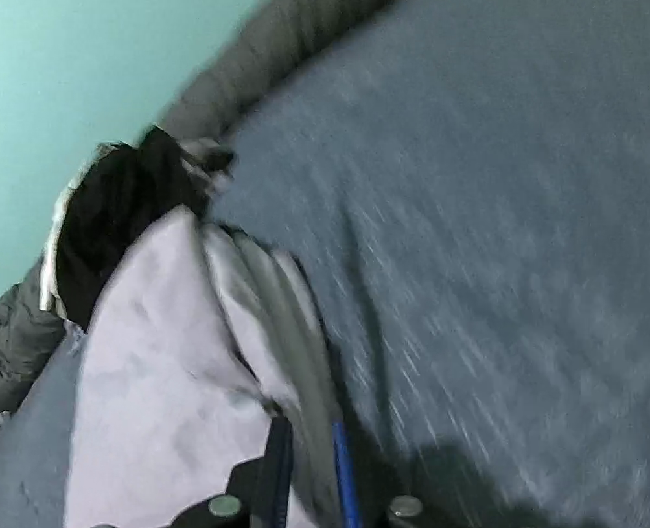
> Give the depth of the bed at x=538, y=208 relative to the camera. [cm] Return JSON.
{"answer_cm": 17.9}
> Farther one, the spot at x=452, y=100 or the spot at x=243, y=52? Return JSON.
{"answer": "spot at x=243, y=52"}
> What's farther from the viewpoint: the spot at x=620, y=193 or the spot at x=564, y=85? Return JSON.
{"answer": "spot at x=564, y=85"}
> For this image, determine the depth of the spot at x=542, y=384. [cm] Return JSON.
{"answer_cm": 12.4}
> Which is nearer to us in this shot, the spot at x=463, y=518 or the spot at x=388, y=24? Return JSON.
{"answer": "spot at x=463, y=518"}
